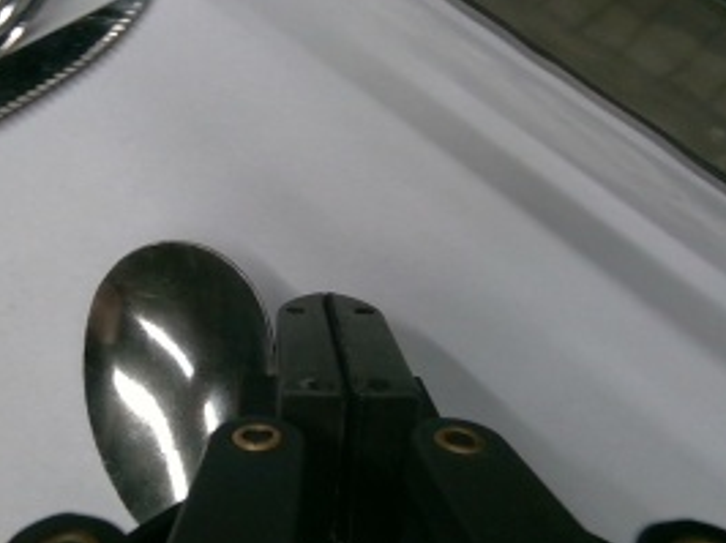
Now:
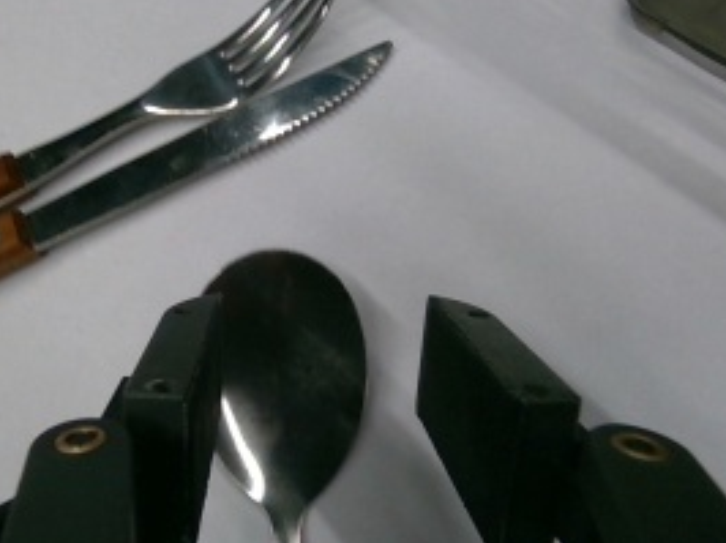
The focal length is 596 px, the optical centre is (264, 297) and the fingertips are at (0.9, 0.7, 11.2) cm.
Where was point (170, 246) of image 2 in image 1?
out of view
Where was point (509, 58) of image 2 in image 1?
[273, 4]
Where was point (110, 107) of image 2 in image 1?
out of view
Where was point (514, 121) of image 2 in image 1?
[277, 74]
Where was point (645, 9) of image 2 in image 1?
out of view
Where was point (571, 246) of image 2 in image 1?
[332, 209]
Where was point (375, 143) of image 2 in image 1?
[133, 103]
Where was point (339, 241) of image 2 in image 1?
[97, 217]
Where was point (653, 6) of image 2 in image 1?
out of view
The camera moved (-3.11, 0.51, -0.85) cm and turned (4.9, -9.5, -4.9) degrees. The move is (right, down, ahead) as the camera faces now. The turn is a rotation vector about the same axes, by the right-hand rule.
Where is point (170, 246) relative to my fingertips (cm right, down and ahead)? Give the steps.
In image 1: out of view, so can't triangulate
Depth ≈ 14.8 cm
Right of the camera = (x - centre x) × depth / focal length = (170 - 264) × 14.8 / 596 = -2.3 cm
Down from the camera = (y - centre y) × depth / focal length = (246 - 297) × 14.8 / 596 = -1.3 cm
Offset = (right, down, depth) - fingertips = (-2.3, -1.3, 14.8) - (0.9, 0.7, 11.2) = (-3.2, -2.0, 3.6) cm
If I closed now, would that point be between the fingertips? no
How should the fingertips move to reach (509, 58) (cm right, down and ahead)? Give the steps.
In image 1: (273, 4)
Lens distortion: small
Without the rotation = (273, 4) rotated by (-4.9, 9.5, 4.9) degrees = (393, 66)
Disparity in x = 393 - 509 = -116 px
Pixels from centre = 393 - 264 = 129 px
Depth = (focal length × move right - pixels from centre × move ahead) / disparity = (596 × (-3.11) - 129 × (-0.85)) / (-116) = (-1853.56 - (-109.65)) / (-116) = -1743.91 / (-116) = 15.0 cm
Right of the camera = (x - centre x) × depth / focal length = (509 - 264) × 15.0 / 596 = 6.2 cm
Down from the camera = (y - centre y) × depth / focal length = (58 - 297) × 15.0 / 596 = -6.0 cm
Offset = (right, down, depth) - fingertips = (6.2, -6.0, 15.0) - (0.9, 0.7, 11.2) = (5.3, -6.7, 3.8) cm
If I closed now, would that point be between the fingertips? no
